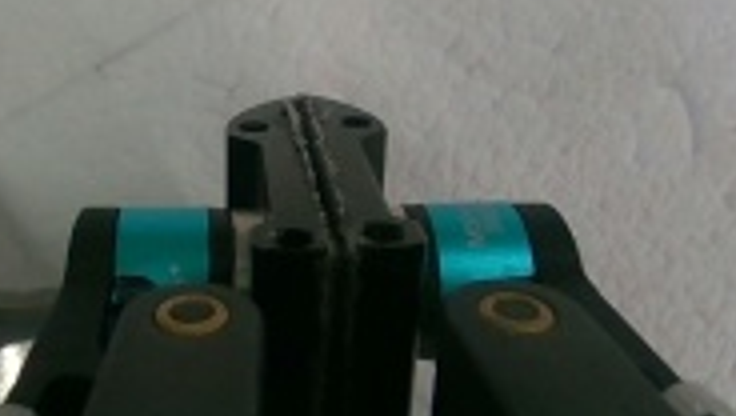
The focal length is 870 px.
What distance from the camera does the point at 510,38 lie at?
12.8cm

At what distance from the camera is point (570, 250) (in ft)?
0.286

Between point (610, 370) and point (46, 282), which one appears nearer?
point (610, 370)

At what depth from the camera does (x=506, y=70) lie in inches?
5.05

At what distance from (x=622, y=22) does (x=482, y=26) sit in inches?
0.75

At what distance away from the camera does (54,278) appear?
121 mm

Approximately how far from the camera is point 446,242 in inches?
3.38

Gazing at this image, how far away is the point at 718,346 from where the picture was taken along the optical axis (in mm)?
132

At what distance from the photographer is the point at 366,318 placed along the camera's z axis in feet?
0.262

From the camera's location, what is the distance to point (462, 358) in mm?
72

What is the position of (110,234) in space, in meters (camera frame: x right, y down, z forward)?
(-0.026, 0.003, 0.084)

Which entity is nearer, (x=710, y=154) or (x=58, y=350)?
(x=58, y=350)

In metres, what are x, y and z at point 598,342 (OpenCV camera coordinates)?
(0.017, 0.010, 0.072)

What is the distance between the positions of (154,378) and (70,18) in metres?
0.079

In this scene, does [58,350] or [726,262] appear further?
[726,262]

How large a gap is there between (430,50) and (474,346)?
2.59 inches

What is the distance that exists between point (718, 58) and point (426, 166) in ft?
0.140

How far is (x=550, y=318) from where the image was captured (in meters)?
0.075

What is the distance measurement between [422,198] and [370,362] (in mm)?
51

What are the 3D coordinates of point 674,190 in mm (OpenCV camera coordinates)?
(42, -3, 131)
